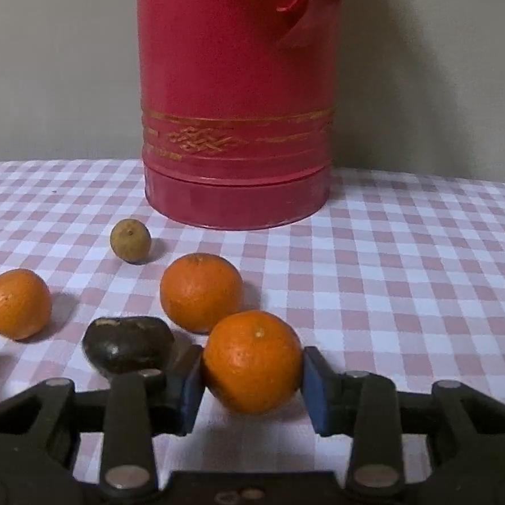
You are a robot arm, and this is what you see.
**Question:** Does a 1 cm opening suffice to grasp the small brownish round fruit @ (131,241) across its width?
**Answer:** no

**Question:** Which is further off, the tangerine or the pink-and-white checked tablecloth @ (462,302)? Tell me briefly.
**Answer:** the pink-and-white checked tablecloth

**Question:** Which is the more distant of the dark brown fruit @ (128,345) and the small brownish round fruit @ (131,241)? Tell me briefly.
**Answer:** The small brownish round fruit is farther.

